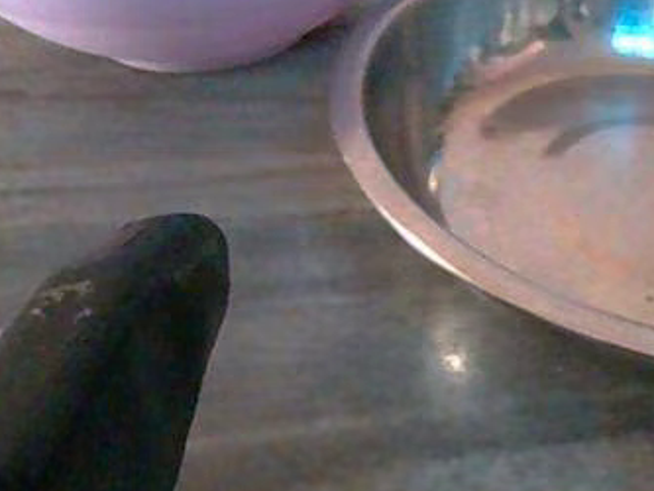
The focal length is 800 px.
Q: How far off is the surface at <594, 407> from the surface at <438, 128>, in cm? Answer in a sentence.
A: It's about 7.2 cm.
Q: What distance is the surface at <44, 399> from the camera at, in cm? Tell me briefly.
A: 6.5 cm, roughly.
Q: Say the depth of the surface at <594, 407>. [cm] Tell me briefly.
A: About 12.7 cm from the camera.
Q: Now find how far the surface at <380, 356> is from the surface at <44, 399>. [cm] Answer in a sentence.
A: I get 8.0 cm.
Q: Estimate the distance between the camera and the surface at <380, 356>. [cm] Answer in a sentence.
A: The camera is 13.9 cm from the surface at <380, 356>.
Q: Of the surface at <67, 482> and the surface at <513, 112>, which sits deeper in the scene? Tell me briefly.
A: The surface at <513, 112>, by depth.
